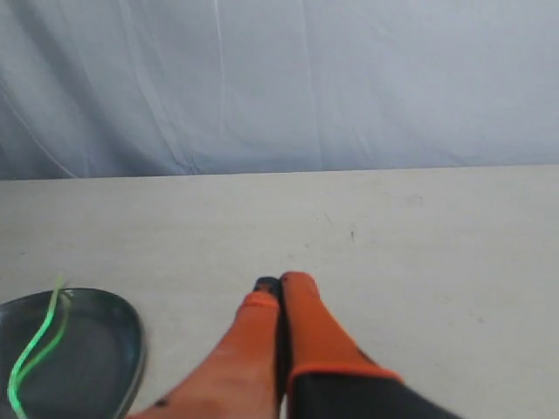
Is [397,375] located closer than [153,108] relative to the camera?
Yes

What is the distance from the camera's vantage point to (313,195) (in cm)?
58.3

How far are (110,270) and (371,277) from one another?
31.3 centimetres

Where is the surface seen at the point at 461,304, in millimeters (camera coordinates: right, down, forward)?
(155, 96, 368)

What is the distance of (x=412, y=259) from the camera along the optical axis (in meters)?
0.430

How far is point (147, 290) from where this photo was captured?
47.6 cm

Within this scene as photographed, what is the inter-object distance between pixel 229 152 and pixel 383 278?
0.989 feet

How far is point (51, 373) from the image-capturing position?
38.9 centimetres

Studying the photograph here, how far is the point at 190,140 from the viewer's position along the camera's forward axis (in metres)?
0.626

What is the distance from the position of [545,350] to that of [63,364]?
40.0 centimetres

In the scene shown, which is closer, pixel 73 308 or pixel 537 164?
pixel 73 308

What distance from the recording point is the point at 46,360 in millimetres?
405

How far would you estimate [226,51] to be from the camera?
534 mm

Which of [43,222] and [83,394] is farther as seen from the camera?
[43,222]

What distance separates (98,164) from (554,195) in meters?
0.664

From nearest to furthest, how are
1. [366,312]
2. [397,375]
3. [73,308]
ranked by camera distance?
[397,375] → [366,312] → [73,308]

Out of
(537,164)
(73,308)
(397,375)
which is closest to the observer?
(397,375)

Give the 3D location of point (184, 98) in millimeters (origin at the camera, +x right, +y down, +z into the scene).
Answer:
(-128, -126, 587)

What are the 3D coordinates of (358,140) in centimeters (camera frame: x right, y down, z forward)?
(10.5, -6.6, 56.6)

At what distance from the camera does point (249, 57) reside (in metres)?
0.532

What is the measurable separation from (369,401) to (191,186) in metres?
0.646

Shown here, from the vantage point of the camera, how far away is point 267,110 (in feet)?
1.861

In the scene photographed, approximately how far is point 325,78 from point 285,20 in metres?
0.083
